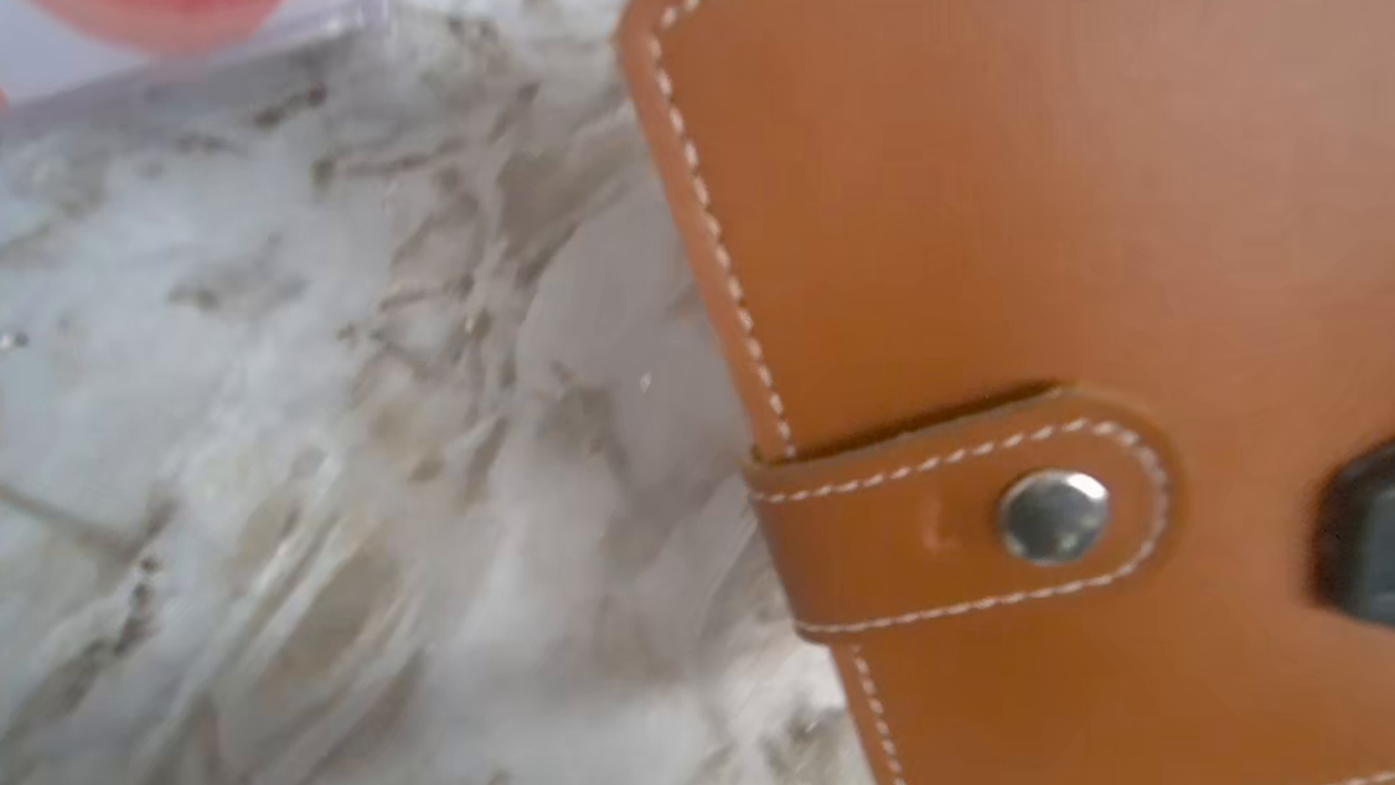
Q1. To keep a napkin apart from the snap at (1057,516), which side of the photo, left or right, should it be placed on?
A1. Left.

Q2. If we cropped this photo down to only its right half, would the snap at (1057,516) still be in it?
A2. Yes.

